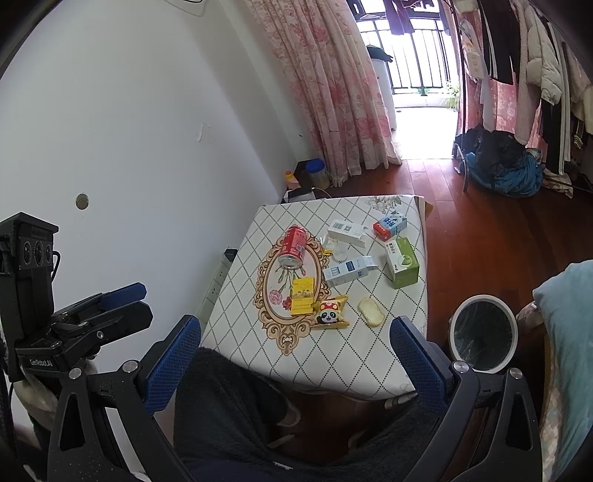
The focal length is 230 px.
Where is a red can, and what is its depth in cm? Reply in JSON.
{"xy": [294, 248], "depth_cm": 59.0}
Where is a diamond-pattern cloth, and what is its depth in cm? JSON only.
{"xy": [356, 367], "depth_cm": 40.8}
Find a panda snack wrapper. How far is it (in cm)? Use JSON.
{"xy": [330, 313], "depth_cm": 45.2}
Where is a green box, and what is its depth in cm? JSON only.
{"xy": [402, 263], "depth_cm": 43.6}
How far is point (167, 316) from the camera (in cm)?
69.1
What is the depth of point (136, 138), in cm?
54.3
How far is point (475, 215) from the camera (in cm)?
96.0
